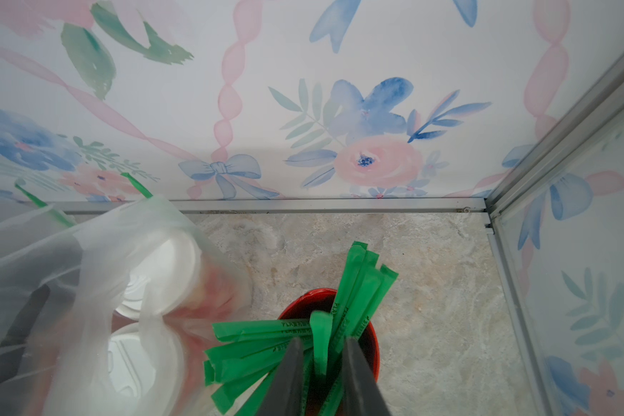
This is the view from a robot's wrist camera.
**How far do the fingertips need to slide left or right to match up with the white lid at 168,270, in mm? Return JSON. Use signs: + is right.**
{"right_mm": -157}

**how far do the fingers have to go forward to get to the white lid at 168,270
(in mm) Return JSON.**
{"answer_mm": 123}

